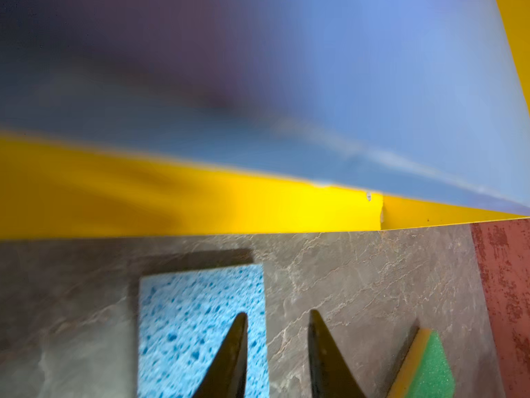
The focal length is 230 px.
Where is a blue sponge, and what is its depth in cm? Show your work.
Pixel: (190, 304)
Edge pixels: (139, 331), (265, 331)
Span in the image = 265 − 139 = 126 px
True span ≈ 7.5 cm
Distance from the camera = focal length × true span ÷ span in the image = 230 × 7.5 ÷ 126 = 13.7 cm
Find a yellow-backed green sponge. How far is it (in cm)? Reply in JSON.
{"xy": [423, 379], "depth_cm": 24.8}
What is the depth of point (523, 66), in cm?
18.9
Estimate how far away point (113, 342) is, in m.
0.120
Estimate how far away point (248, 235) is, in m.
0.177
